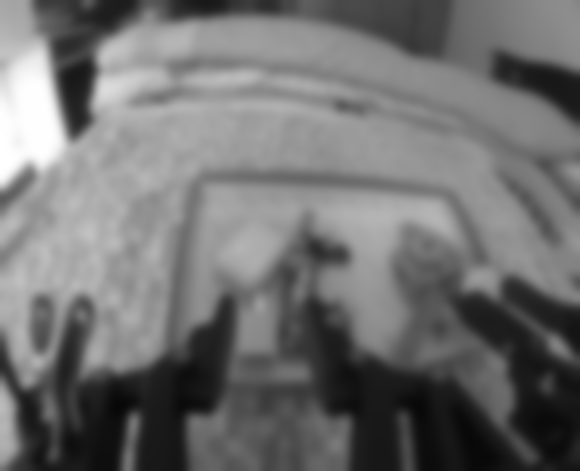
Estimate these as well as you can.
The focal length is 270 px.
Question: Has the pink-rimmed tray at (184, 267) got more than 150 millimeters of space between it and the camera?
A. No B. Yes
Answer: B

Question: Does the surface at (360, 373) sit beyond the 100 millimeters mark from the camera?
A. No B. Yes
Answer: A

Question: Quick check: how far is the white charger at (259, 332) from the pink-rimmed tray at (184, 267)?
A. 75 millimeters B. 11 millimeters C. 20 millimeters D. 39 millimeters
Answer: A

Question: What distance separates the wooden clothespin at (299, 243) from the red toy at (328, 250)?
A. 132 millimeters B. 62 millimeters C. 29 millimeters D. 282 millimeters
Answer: C

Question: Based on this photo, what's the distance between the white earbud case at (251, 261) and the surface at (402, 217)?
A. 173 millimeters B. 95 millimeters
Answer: A

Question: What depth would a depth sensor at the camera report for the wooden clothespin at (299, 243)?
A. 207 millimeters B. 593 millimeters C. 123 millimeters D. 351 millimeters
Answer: A

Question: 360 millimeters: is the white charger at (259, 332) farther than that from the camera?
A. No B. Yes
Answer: A

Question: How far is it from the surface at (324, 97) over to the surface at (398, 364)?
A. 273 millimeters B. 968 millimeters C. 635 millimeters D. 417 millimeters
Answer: C

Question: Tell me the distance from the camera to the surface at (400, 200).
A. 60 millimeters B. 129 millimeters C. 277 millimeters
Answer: C

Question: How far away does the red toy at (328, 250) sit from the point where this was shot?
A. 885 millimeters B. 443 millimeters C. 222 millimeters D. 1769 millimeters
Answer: C

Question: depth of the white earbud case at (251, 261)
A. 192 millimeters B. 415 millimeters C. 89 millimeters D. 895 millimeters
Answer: A

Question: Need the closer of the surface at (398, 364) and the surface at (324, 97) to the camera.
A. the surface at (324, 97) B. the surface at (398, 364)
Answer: B

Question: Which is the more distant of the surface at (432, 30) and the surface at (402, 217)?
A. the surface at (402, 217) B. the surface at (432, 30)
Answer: B

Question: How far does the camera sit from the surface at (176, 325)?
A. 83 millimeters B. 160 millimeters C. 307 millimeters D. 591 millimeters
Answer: B

